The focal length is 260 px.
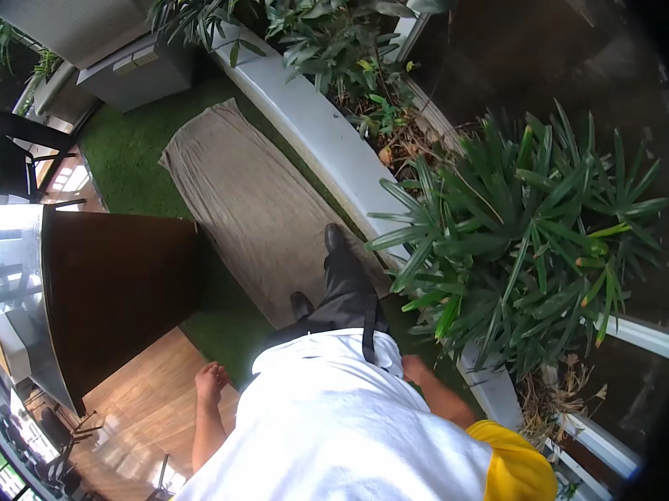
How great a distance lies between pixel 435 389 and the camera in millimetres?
488

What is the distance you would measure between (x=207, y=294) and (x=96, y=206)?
38.20 inches

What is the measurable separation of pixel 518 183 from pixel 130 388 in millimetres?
2206

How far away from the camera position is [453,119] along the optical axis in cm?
78.1

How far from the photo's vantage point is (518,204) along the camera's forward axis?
397mm

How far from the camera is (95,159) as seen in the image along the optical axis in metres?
1.081

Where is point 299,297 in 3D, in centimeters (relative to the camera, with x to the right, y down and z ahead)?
(-17.5, 23.8, 126.9)

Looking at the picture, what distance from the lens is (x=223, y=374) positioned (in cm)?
60.9

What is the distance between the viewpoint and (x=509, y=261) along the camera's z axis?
1.571 ft

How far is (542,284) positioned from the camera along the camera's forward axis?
0.302 m

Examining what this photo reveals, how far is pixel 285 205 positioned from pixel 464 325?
0.999 metres

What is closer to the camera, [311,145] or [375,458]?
[375,458]

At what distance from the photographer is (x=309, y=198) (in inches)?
49.18

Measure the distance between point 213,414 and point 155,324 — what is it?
0.761 meters

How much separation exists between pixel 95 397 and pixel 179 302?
150.0cm

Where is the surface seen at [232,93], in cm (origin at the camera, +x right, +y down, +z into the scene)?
(-56.7, -90.7, 119.9)

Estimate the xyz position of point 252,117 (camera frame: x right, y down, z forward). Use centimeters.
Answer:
(-42.1, -70.1, 117.8)

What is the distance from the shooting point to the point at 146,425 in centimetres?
122.5

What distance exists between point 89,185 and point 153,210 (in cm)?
74.3
